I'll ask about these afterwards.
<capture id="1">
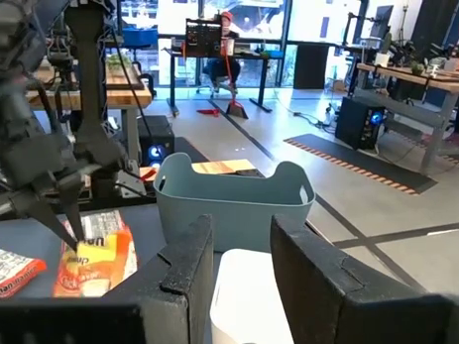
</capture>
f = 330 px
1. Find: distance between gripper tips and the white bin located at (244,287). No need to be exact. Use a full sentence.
The gap from the gripper tips to the white bin located at (244,287) is around 320 mm.
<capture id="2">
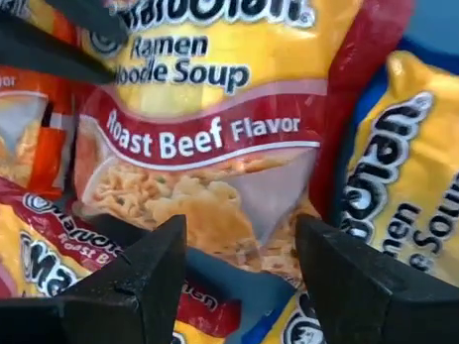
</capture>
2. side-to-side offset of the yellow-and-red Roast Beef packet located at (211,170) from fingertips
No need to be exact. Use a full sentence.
The TCP must translate sideways to align with the yellow-and-red Roast Beef packet located at (211,170), by 13 mm left.
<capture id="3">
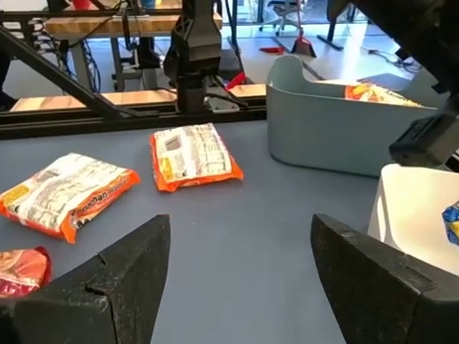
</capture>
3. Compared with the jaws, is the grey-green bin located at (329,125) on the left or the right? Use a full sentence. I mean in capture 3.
Compared with the jaws, the grey-green bin located at (329,125) is off to the right.
